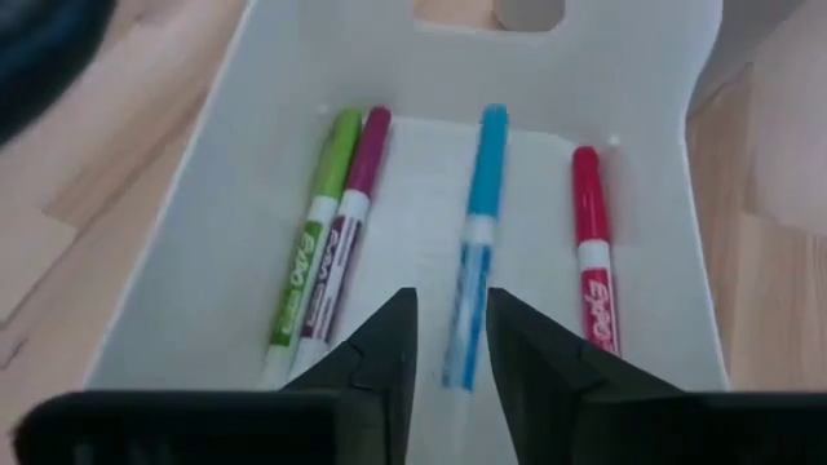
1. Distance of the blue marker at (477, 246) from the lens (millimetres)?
161 millimetres
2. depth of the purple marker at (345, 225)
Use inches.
6 inches
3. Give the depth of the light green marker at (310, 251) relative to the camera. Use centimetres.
16 centimetres
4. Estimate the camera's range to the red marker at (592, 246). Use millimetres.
158 millimetres
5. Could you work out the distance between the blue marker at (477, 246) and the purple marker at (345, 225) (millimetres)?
51 millimetres
